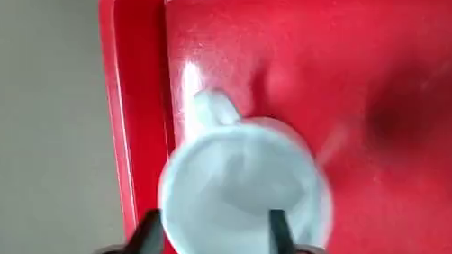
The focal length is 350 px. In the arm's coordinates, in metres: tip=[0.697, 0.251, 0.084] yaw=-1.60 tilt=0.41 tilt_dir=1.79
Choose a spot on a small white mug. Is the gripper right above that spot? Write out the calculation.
Small white mug: at (244, 200)
Going straight down, the gripper lands at: (254, 180)
Error right in the image: about -0.006 m
Error up in the image: about -0.012 m
Image right, in the arm's axes = (cos(yaw), sin(yaw)) = (cos(-1.60), sin(-1.60)) = (-0.029, -1.000)
Image up, in the arm's axes = (-sin(yaw), cos(yaw)) = (1.000, -0.029)
Move = error right * image right + error up * image up = -0.006 * (-0.029, -1.000) + (-0.012) * (1.000, -0.029) = (-0.012, 0.006) m
Target = tip + move = (0.697, 0.251) + (-0.012, 0.006) = (0.685, 0.257) m
Distance to move = sqrt((-0.012)^2 + 0.006^2) = 0.013 m
Lined up (within 0.02 m)? 0.013 < 0.02, so yes
